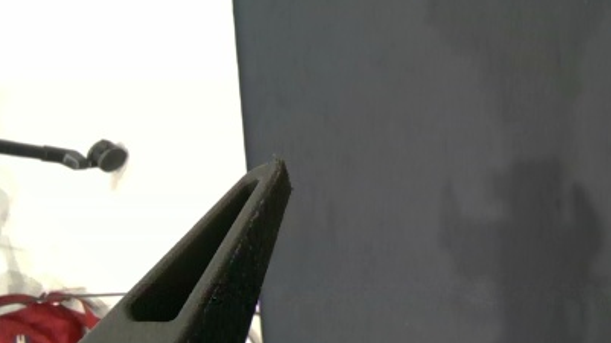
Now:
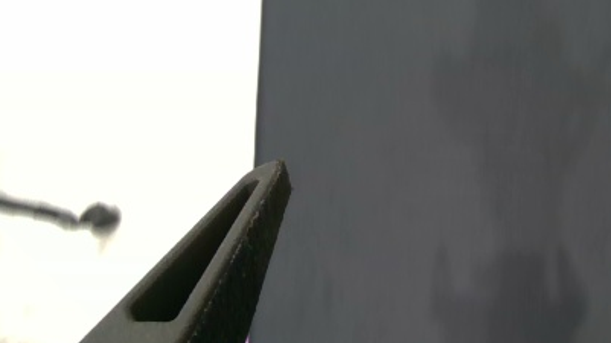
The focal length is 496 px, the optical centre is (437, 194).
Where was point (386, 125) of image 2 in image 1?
[372, 39]
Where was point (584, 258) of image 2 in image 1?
[599, 169]
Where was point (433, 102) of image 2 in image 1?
[422, 8]
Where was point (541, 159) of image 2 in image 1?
[547, 62]
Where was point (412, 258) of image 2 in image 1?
[413, 183]
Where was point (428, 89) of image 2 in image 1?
out of view
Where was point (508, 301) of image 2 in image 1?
[518, 220]
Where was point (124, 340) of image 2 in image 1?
on the gripper
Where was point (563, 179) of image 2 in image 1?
[572, 83]
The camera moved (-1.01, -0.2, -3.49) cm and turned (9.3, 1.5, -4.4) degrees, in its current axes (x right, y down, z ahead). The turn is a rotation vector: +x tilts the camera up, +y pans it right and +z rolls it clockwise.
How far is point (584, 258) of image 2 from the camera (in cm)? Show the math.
Same point in image 1: (599, 169)
Lens distortion: small
Without the rotation = (599, 169) rotated by (-9.3, -1.5, 4.4) degrees = (584, 262)
Disparity in y = 262 − 258 = 4 px, too small to triangulate
Depth ≈ 43.3 cm
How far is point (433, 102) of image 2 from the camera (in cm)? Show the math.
Same point in image 1: (422, 8)
Lens distortion: small
Without the rotation = (422, 8) rotated by (-9.3, -1.5, 4.4) degrees = (421, 94)
Disparity in x = 421 − 433 = -12 px
Pixels from centre = 421 − 437 = -16 px
Depth = (focal length × move right − pixels from centre × move ahead) / disparity = (496 × (-1.01) − (-16) × (-3.49)) / (-12) = (-500.96 − 55.84) / (-12) = -556.8 / (-12) = 46.4 cm
